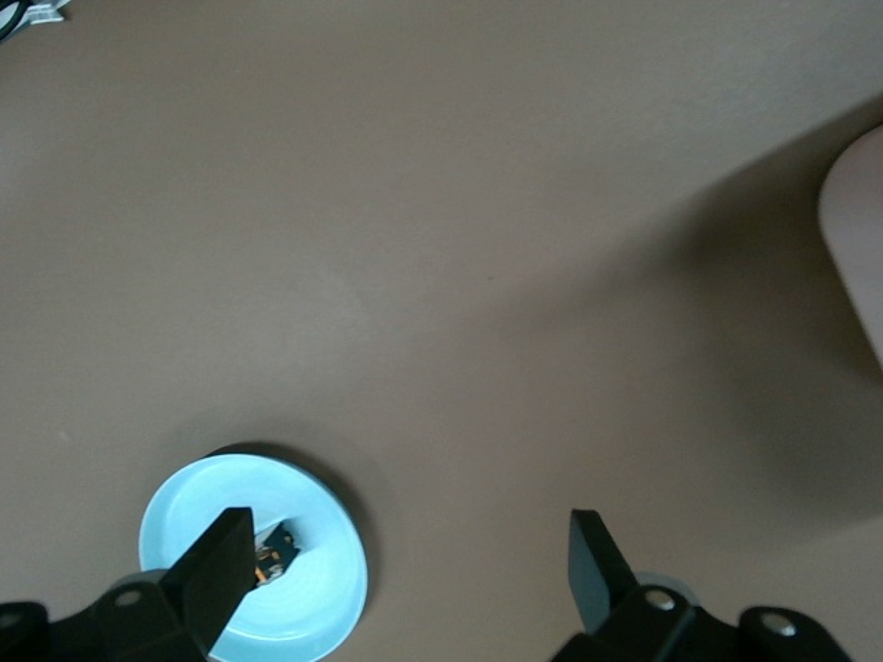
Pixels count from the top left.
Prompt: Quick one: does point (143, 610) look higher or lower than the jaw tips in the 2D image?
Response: lower

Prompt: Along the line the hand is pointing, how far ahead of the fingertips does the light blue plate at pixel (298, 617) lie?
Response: 249 millimeters

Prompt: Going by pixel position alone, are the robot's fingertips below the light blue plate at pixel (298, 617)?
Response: no

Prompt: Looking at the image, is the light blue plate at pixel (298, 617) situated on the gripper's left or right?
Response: left

